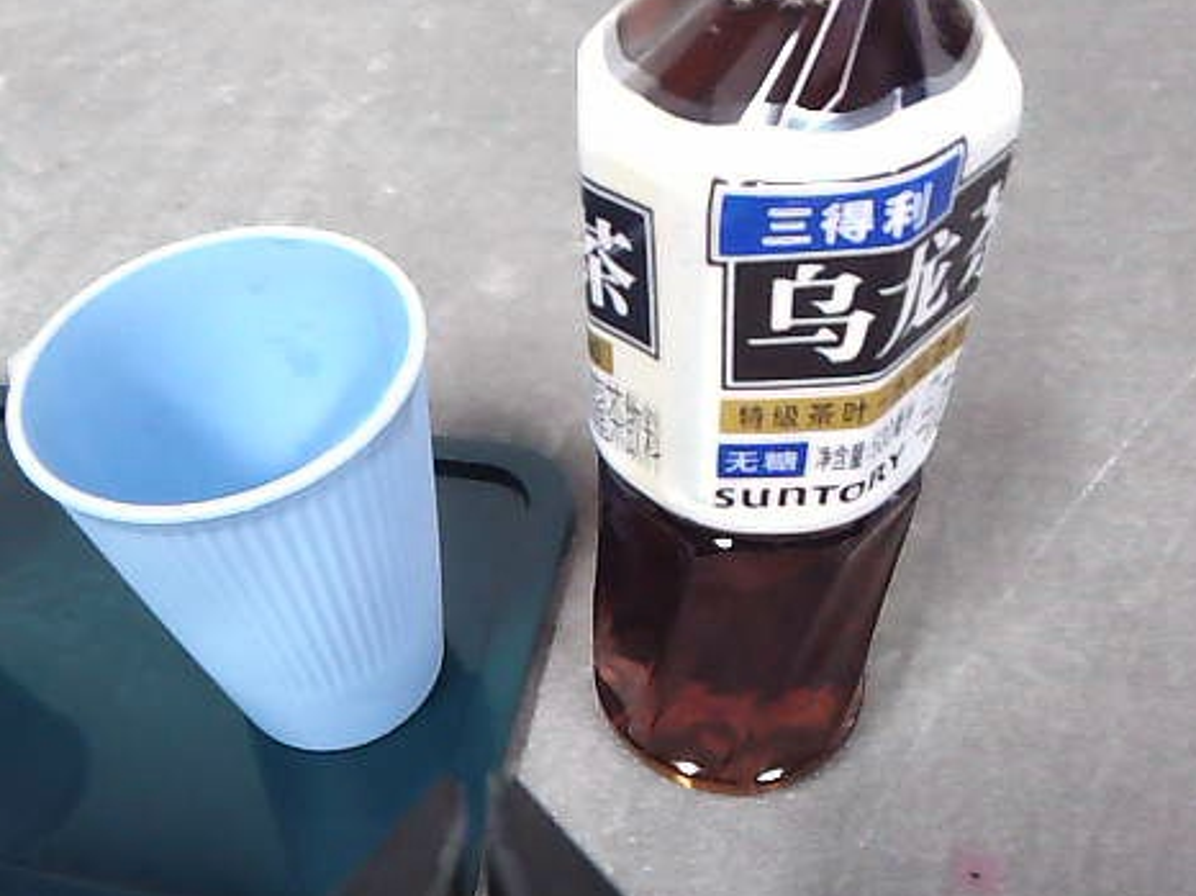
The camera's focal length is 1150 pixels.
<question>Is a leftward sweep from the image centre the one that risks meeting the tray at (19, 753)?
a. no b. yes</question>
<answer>b</answer>
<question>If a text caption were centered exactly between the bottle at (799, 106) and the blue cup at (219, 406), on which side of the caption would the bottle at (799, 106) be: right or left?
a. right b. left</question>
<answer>a</answer>
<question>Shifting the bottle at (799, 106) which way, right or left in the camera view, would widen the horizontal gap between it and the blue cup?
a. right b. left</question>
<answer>a</answer>
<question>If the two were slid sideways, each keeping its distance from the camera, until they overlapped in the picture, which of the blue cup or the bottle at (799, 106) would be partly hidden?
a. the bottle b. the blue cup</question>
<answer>b</answer>
